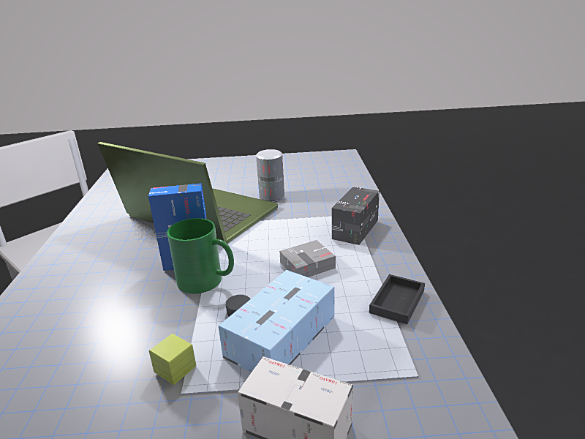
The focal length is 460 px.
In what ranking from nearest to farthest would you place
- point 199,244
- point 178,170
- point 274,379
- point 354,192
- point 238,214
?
point 274,379, point 199,244, point 178,170, point 354,192, point 238,214

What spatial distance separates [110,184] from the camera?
52.36 inches

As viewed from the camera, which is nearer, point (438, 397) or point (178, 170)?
point (438, 397)

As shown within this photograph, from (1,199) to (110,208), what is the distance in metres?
0.967

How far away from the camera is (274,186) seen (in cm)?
115.3

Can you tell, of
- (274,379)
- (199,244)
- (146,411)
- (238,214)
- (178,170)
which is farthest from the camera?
(238,214)

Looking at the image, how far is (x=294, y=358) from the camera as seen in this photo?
0.675 m

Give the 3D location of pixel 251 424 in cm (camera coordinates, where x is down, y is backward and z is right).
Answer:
(24.9, -55.9, -4.9)

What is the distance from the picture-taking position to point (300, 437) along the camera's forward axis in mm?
529

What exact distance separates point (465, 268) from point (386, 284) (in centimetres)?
178.2

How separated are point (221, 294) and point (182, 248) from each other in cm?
11.2

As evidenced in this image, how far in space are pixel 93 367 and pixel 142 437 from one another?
0.541 feet

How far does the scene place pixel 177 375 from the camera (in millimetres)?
645

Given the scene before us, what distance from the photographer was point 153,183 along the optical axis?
3.260 feet

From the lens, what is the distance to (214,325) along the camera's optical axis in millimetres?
754

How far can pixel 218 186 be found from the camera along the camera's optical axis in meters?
1.282

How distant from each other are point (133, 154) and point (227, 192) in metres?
0.298

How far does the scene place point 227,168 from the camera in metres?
1.407

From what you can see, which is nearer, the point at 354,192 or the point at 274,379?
the point at 274,379

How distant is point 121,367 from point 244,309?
20.1 centimetres

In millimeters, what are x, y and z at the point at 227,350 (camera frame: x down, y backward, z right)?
(192, -672, -95)

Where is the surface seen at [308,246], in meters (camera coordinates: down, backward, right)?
(0.054, -0.911, 0.033)
